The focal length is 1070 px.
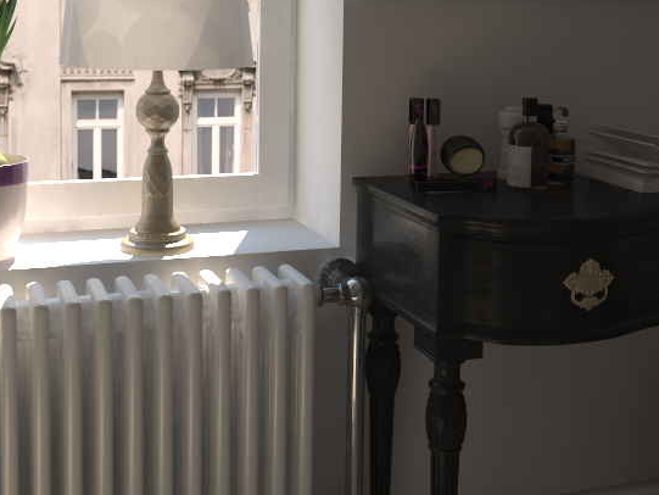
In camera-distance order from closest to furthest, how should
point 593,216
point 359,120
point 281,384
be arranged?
point 593,216
point 281,384
point 359,120

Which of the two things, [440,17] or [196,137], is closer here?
[440,17]

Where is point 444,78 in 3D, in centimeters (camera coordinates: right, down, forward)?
(21, -31, 197)

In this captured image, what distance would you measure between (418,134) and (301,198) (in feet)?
1.29

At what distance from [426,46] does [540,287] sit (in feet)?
1.77

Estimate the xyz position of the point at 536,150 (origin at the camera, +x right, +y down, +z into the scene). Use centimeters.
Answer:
(35, -17, 183)

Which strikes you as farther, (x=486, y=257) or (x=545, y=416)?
(x=545, y=416)

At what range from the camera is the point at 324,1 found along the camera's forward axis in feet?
6.44

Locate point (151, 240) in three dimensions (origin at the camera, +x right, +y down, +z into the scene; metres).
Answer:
(-0.31, -0.01, 1.89)

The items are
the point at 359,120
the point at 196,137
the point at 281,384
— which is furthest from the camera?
the point at 196,137

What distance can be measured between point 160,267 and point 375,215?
0.38 meters

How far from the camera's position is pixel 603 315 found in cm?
168

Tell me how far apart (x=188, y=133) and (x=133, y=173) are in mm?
131

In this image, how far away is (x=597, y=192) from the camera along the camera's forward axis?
1.84 meters

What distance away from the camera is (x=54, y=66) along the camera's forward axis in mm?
1969

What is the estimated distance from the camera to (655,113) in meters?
2.15

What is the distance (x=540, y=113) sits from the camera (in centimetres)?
197

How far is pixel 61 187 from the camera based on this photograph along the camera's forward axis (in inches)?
79.3

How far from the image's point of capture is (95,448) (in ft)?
5.80

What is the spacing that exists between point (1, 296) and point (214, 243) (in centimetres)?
43

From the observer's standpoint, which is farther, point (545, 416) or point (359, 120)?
point (545, 416)

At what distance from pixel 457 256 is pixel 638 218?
0.96 ft

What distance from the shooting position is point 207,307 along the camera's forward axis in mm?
1778
